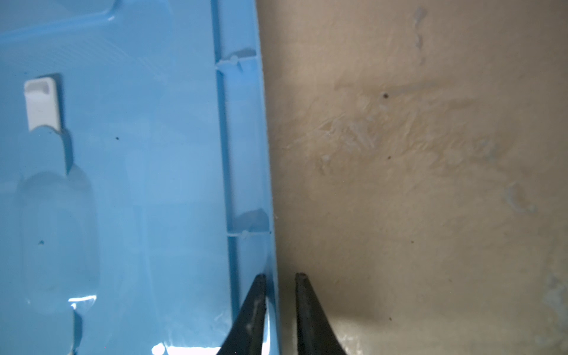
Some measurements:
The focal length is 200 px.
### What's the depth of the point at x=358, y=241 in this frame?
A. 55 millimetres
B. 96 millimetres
B.

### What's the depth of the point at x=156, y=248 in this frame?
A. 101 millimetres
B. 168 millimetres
A.

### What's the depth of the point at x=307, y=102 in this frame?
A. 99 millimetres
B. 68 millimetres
A.

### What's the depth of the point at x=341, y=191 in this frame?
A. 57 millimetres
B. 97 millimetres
B.

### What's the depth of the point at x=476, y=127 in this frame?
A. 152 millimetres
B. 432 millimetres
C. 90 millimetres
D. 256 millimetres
C.

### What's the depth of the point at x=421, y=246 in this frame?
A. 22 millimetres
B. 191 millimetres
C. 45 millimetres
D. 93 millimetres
D.

